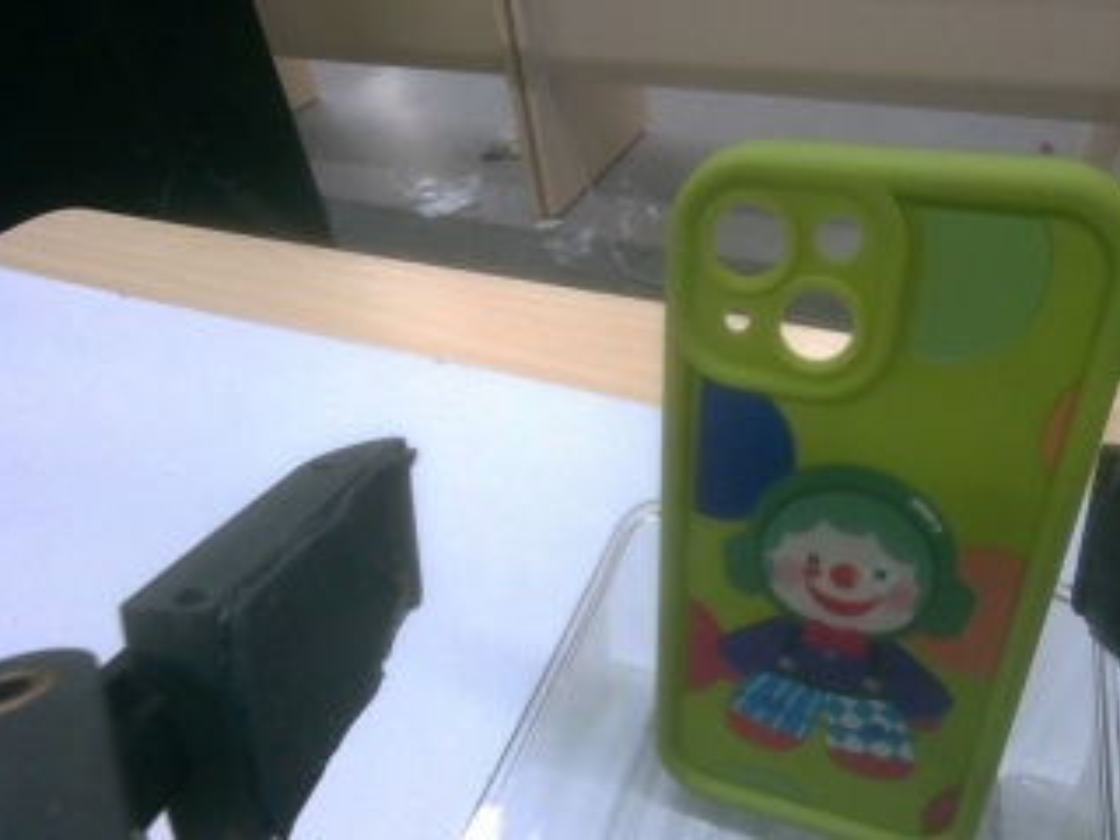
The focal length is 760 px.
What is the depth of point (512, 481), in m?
0.287
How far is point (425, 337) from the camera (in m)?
0.387
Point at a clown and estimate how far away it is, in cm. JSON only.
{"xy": [841, 551], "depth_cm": 14.9}
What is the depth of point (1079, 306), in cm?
11.9
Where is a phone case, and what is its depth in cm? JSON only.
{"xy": [883, 446], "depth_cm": 13.7}
